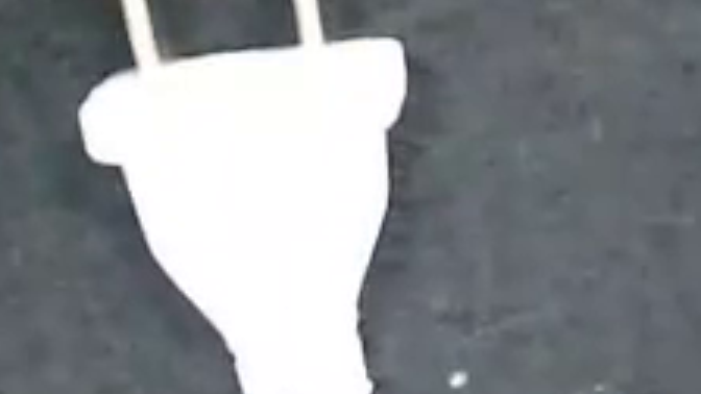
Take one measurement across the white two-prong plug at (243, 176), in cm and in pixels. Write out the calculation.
True span ≈ 2.2 cm
Endpoints: (119, 168), (385, 187)
Span in pixels = √((385 − 119)² + (187 − 168)²) = 267 px
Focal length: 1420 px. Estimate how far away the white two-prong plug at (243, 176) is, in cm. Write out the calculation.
Depth = focal length × true span ÷ span in pixels = 1420 × 2.2 ÷ 267 = 11.7 cm
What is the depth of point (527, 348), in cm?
12.9
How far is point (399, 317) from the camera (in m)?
0.126
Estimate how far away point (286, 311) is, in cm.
11.8
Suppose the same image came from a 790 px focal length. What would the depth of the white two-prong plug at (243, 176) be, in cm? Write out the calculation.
Depth = focal length × true span ÷ span in pixels = 790 × 2.2 ÷ 267 = 6.5 cm
